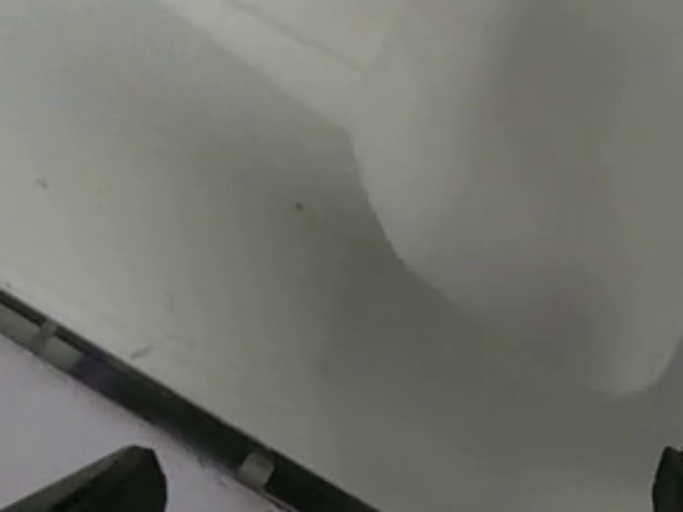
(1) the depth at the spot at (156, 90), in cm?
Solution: 19 cm.
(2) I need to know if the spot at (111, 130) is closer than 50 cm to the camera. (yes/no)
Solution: Yes.
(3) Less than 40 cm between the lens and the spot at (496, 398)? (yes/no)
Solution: Yes.
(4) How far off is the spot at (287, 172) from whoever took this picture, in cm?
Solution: 19 cm.
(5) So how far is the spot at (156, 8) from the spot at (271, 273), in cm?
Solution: 6 cm.
